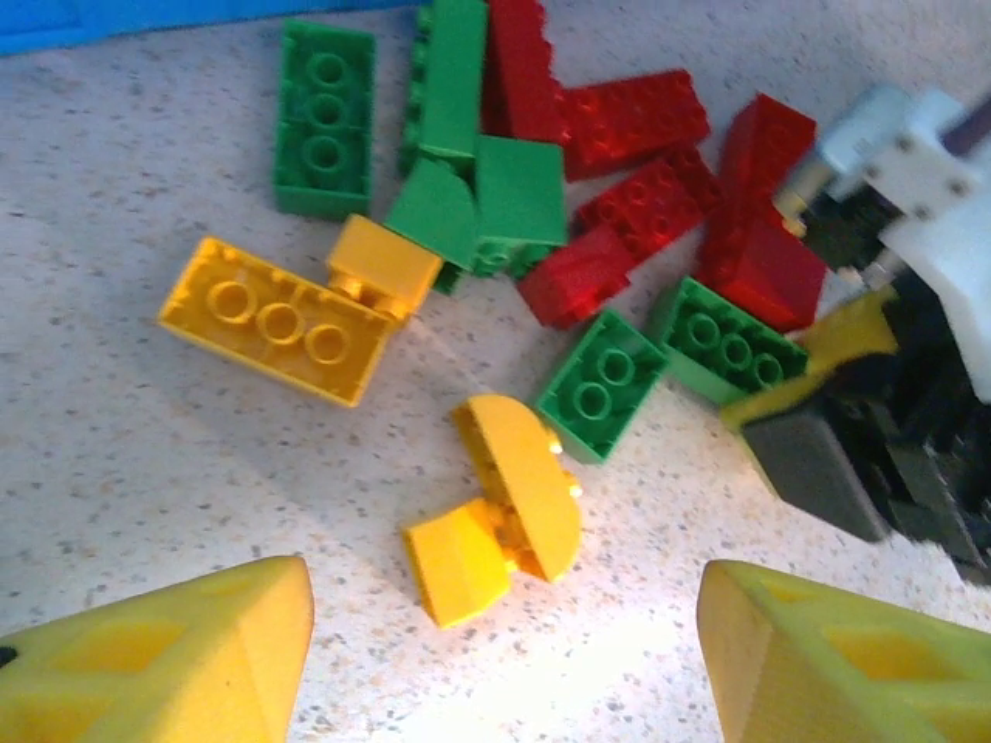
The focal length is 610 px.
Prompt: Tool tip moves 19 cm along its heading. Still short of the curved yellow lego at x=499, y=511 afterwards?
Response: no

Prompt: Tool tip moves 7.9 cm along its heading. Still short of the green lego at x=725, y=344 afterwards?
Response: yes

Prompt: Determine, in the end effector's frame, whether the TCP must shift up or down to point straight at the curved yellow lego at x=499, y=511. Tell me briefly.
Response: Move the gripper down.

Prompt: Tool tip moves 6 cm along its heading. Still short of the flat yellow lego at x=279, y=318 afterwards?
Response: yes

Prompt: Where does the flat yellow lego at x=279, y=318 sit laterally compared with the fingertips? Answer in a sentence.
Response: Measured left/right from the fingertips, the flat yellow lego at x=279, y=318 sits 2.8 in left.

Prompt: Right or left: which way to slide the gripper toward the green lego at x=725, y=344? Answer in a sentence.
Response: In the photo, the green lego at x=725, y=344 is found to the right of the gripper.

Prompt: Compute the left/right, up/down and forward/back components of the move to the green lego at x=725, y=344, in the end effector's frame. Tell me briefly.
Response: Move 3.3 in right, 0.9 in down and 5.7 in forward.

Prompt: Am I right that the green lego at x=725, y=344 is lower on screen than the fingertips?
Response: No.

